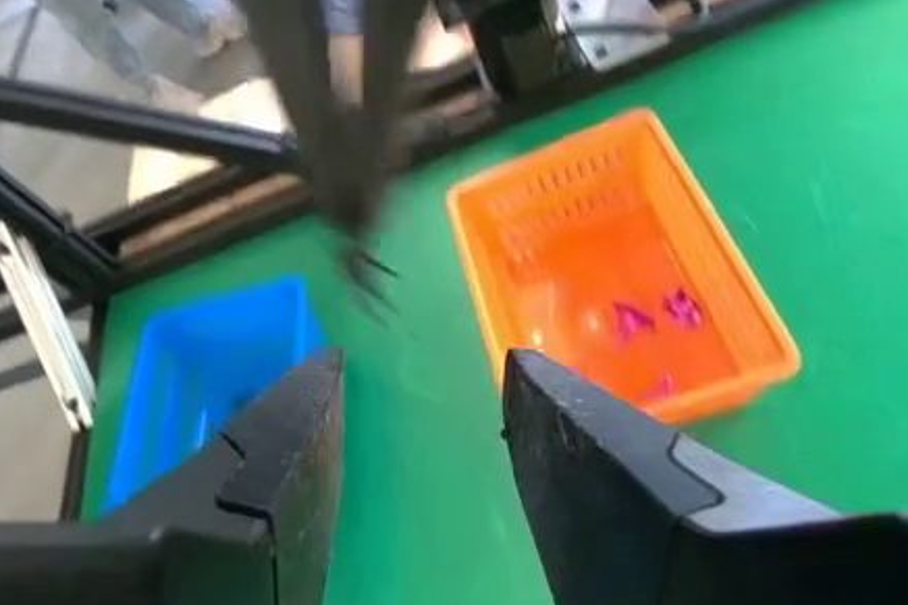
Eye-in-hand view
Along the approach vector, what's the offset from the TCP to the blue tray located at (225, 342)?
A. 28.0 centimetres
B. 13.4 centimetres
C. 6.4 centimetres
A
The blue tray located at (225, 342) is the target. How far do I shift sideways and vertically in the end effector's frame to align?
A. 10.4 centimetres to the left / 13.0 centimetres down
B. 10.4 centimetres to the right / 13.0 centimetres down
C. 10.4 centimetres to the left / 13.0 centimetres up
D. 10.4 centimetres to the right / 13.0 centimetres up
A
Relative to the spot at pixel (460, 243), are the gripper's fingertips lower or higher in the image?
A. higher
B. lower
B
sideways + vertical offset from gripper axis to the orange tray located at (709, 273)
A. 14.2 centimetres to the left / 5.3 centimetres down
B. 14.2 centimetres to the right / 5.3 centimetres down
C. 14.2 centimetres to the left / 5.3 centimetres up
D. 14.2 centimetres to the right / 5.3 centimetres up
B
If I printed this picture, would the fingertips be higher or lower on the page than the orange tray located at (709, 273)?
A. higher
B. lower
B
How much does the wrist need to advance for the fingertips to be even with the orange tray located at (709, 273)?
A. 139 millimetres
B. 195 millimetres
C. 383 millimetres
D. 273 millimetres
B
